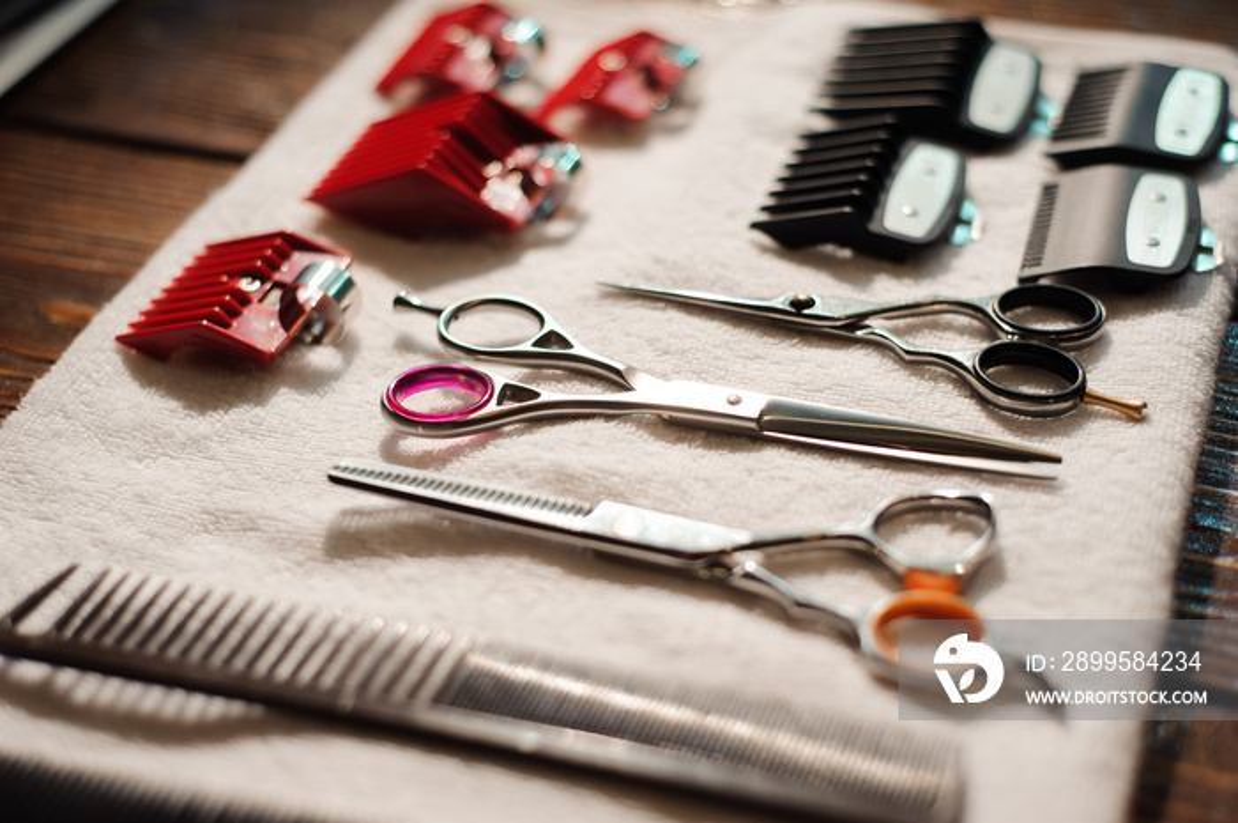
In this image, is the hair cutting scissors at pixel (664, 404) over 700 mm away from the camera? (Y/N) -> N
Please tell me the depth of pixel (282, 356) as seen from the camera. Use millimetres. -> 448 mm
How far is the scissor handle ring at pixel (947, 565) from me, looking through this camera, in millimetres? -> 371 mm
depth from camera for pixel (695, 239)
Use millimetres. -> 480 mm
